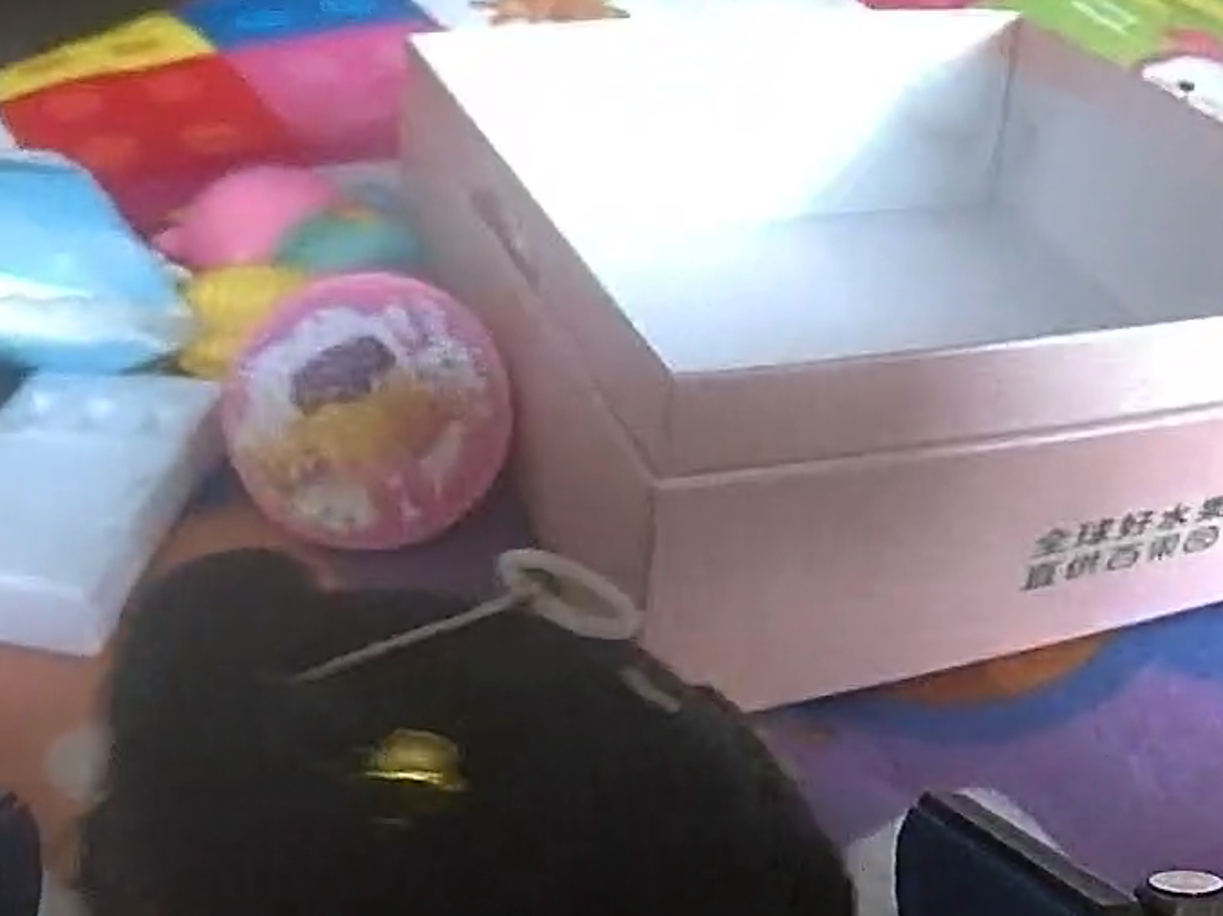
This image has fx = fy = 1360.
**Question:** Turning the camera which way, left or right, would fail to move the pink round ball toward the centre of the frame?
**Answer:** right

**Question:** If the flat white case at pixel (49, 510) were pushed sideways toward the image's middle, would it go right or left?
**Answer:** right

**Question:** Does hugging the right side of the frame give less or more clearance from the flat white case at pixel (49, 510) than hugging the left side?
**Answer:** more

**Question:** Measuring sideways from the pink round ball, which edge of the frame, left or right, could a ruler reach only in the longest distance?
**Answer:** right

